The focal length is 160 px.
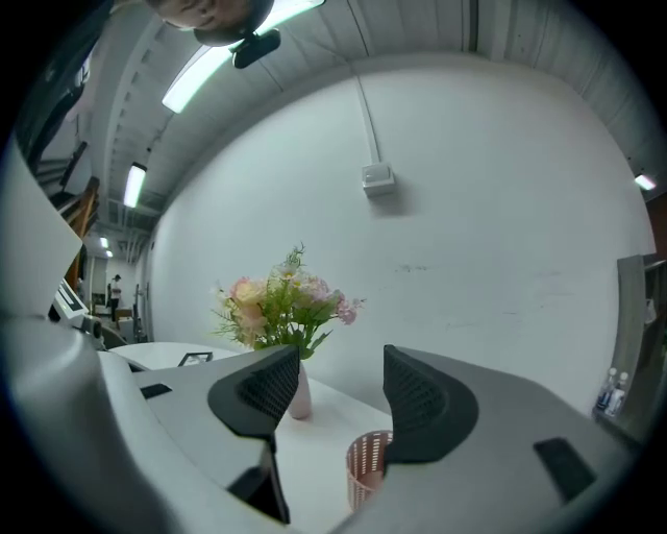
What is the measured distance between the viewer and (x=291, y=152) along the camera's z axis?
2.030 feet

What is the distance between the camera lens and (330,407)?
30.4 cm

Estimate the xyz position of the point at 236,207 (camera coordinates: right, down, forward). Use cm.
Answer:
(-52.9, -32.0, 72.0)

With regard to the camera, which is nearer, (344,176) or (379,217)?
(379,217)

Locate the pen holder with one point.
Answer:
(365,470)

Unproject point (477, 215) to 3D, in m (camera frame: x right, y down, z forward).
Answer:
(0.379, -0.140, 0.327)

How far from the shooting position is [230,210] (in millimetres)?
739

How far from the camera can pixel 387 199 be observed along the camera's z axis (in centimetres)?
42.8

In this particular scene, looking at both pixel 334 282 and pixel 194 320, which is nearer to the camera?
pixel 334 282

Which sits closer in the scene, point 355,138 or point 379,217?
point 379,217

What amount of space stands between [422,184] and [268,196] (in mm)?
599

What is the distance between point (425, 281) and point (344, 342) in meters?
0.276

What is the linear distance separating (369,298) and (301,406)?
0.300 m

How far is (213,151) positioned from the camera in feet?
3.728

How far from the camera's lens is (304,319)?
0.271 m

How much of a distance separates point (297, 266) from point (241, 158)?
1087 millimetres

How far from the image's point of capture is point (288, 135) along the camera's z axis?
0.659 meters

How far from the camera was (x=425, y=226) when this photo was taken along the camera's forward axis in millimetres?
381
